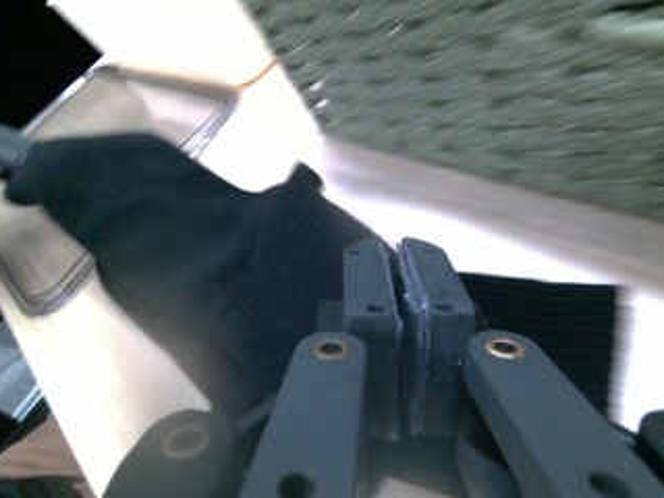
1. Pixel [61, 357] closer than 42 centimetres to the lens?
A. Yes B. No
A.
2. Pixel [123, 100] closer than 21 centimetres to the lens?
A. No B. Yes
A.
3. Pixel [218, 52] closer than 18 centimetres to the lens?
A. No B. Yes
A.
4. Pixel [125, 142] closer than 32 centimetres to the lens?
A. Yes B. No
A.
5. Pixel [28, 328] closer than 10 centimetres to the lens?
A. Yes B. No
B.
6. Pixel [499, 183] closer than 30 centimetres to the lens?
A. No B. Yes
B.
